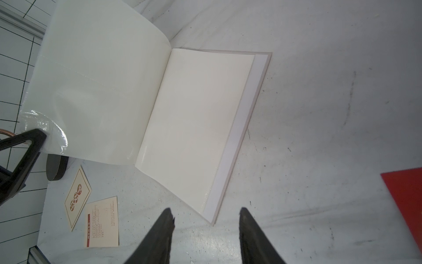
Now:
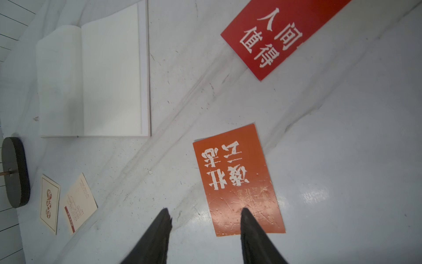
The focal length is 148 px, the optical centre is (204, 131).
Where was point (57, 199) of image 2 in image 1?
[84, 199]
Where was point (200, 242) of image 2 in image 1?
out of view
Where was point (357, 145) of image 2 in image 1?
out of view
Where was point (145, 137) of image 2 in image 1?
[201, 220]
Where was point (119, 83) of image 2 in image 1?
[193, 136]
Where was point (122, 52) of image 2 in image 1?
[209, 102]
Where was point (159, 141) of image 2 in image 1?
[217, 240]
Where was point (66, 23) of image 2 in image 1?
[156, 31]
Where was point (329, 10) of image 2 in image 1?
out of view
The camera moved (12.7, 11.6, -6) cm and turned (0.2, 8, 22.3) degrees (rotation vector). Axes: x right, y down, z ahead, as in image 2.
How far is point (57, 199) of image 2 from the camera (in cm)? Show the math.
In image 1: (84, 199)
Lens distortion: small, but non-square pixels can throw off triangulation
Estimated depth: about 41.2 cm
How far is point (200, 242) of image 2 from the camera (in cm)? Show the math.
In image 1: out of view, so can't triangulate
Estimated depth: about 24.1 cm
